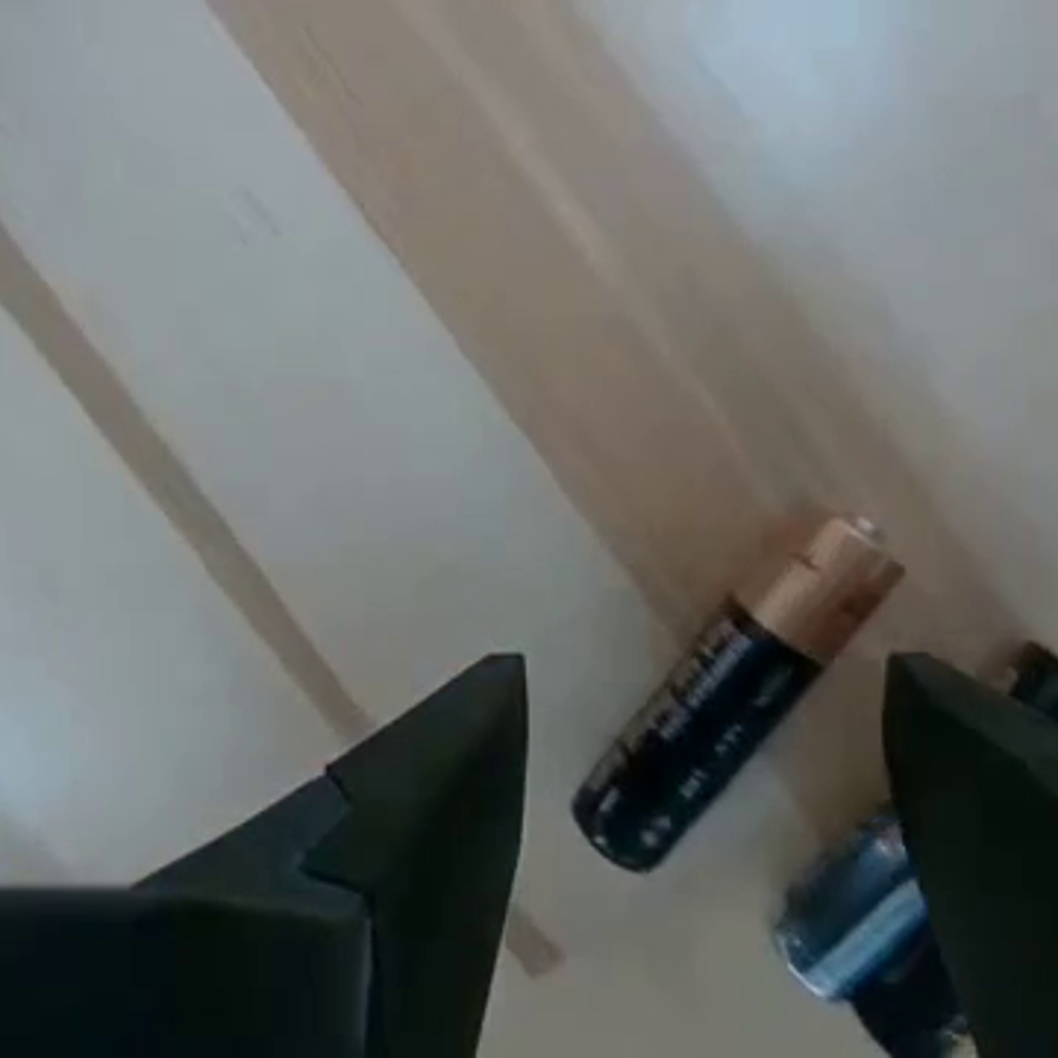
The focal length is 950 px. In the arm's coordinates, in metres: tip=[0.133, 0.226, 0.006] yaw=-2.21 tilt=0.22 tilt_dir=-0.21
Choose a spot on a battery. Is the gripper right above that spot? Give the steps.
Battery: at (792, 615)
Spot straight below the gripper: (706, 691)
Offset right in the picture ≈ 0.010 m
Offset up in the picture ≈ 0.009 m
Picture right, in the arm's axes = (cos(yaw), sin(yaw)) = (cos(-2.21), sin(-2.21)) = (-0.597, -0.803)
Picture up, in the arm's axes = (-sin(yaw), cos(yaw)) = (0.803, -0.597)
Move = offset right × picture right + offset up × picture up = 0.010 × (-0.597, -0.803) + 0.009 × (0.803, -0.597) = (0.001, -0.013) m
New position = tip + move = (0.133, 0.226) + (0.001, -0.013) = (0.134, 0.213) m
Length of the move = √(0.001² + (-0.013)²) = 0.013 m
Lined up (within 0.02 m)? 0.013 < 0.02, so yes
